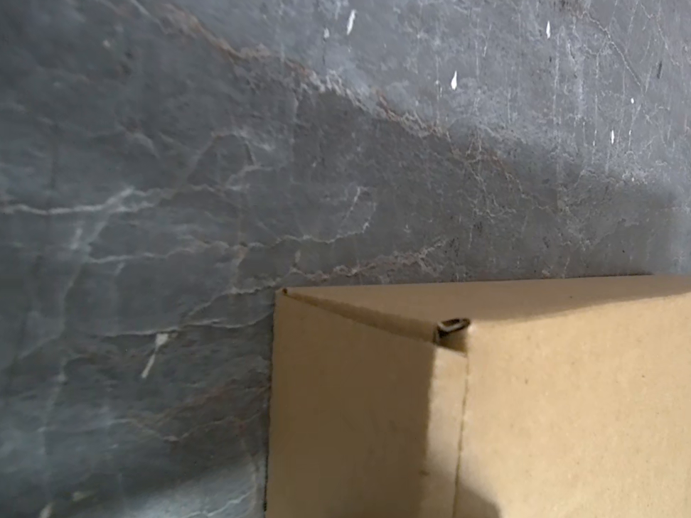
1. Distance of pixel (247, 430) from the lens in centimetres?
10.5
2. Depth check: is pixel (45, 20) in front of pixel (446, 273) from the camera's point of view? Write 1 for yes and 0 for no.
1
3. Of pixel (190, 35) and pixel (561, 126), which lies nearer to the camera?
pixel (190, 35)
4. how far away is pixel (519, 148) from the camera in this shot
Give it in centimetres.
15.8
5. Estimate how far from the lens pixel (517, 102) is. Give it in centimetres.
15.4
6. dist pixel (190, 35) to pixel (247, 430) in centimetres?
7.3
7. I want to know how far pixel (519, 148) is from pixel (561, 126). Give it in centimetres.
3.0
